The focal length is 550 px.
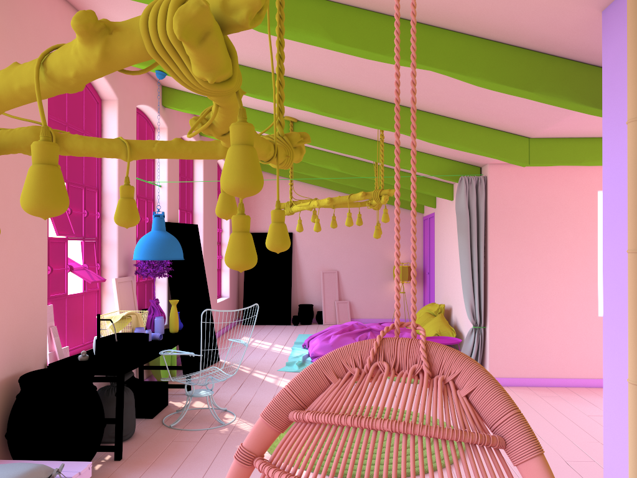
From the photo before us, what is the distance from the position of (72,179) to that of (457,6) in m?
4.22

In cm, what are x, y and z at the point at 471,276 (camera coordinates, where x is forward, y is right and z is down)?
(736, 204, 42)

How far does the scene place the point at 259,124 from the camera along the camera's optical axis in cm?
776

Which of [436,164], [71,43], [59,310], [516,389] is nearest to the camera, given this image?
[71,43]

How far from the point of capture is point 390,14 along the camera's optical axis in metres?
3.64

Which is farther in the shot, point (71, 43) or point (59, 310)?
point (59, 310)

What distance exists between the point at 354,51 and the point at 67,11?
3105 mm

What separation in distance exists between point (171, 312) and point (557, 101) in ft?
15.5

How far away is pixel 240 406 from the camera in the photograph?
634cm

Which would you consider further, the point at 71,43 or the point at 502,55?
the point at 502,55

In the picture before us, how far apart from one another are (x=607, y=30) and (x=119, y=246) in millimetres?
5274

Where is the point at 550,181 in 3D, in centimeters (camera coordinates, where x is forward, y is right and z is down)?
(724, 304, -84)

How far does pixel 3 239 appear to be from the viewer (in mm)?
4199

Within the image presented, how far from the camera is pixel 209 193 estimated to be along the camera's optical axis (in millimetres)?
10577

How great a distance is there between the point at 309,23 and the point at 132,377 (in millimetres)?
4113

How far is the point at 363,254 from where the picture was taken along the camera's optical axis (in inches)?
526

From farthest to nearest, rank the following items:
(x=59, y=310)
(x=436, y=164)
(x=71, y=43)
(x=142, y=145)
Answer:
(x=436, y=164)
(x=59, y=310)
(x=142, y=145)
(x=71, y=43)

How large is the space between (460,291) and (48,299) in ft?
20.4

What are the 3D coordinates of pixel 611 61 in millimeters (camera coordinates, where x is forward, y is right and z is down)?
(2835, 1504, -946)

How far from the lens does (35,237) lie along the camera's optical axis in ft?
15.2

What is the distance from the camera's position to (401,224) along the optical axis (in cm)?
1332

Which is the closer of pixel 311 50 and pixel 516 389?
pixel 311 50

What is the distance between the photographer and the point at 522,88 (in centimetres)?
360
